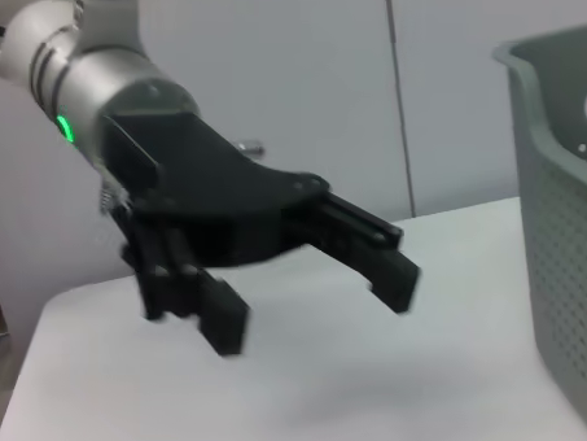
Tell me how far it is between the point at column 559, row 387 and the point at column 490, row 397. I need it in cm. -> about 4.1 cm
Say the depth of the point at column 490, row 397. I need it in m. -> about 0.474 m
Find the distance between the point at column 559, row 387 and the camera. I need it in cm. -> about 47.1 cm
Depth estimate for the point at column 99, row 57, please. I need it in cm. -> about 40.4 cm
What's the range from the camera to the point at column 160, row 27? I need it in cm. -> about 66.3 cm
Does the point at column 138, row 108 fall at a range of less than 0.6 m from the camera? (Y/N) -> Y
